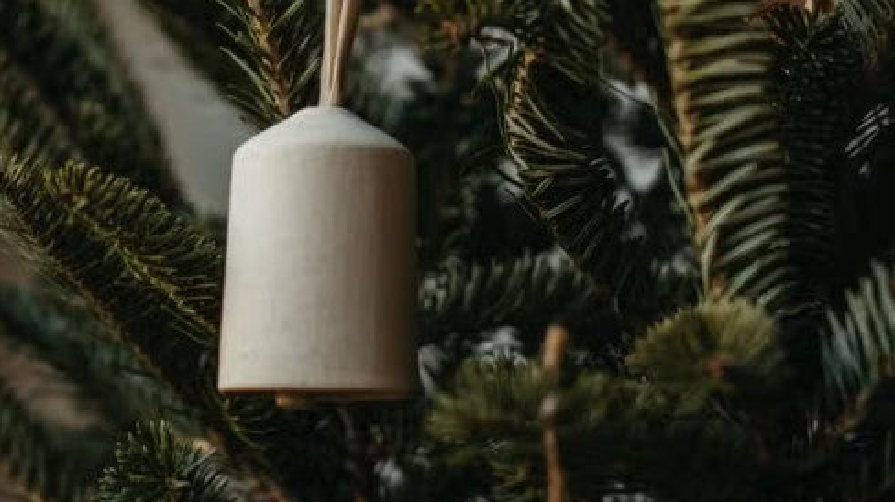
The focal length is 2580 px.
Say the depth of the stoneware bell ornament.
Answer:
63.0 centimetres
What distance separates the bell rim from the camera?
Answer:
63.1 centimetres
What's the depth of the spot at pixel <807, 239> in this frame?
Answer:
62.3 centimetres
what is distance of the spot at pixel <316, 136> to the camera
Answer:
63.9 centimetres
How far is the spot at pixel <804, 99> from where the picture was taken?
Answer:
63.1 centimetres
Find the distance between the spot at pixel <279, 455> and the camera.
Answer:
70.4 centimetres
The bell rim at pixel <327, 391> from the stoneware bell ornament at pixel <323, 207>, distance?
Answer:
4.5 centimetres
